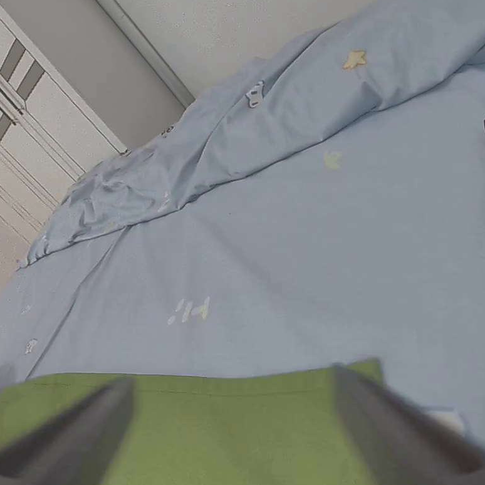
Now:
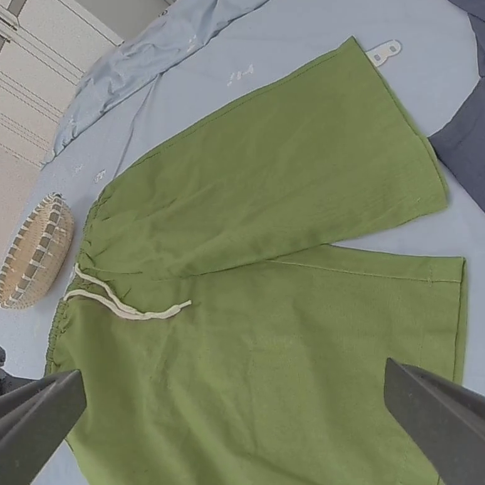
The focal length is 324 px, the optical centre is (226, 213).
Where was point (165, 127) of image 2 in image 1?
[94, 335]
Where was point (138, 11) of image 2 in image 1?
[151, 117]
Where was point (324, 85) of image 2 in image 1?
[289, 463]
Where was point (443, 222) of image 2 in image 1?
out of view
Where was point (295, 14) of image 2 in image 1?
[292, 219]
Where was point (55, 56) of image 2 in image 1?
[58, 149]
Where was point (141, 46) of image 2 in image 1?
[118, 181]
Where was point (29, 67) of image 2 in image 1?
[32, 153]
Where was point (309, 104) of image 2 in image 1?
out of view
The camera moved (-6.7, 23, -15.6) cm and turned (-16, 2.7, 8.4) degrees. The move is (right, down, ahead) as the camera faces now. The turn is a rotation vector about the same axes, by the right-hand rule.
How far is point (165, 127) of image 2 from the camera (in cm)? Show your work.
Same point in image 1: (94, 335)
Lens distortion: too large to triangulate
Depth ≈ 57.7 cm
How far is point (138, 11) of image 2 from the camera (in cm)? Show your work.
Same point in image 1: (151, 117)
Lens distortion: too large to triangulate
Depth ≈ 140.4 cm
